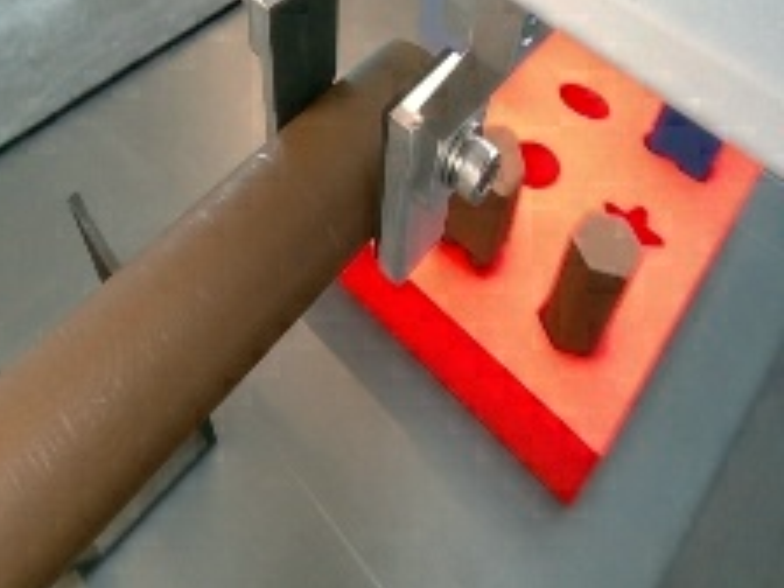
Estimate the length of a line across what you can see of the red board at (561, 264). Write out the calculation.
Actual size ≈ 18.2 cm
Edge pixels: (455, 390), (654, 155)
Size in pixels = sqrt((654 - 455)^2 + (390 - 155)^2) = 308 px
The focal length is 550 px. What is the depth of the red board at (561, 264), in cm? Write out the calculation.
Depth = focal length * actual size / size in pixels = 550 * 18.2 / 308 = 32.5 cm
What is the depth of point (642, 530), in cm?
29.6
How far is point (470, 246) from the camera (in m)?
0.310
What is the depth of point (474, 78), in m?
0.114
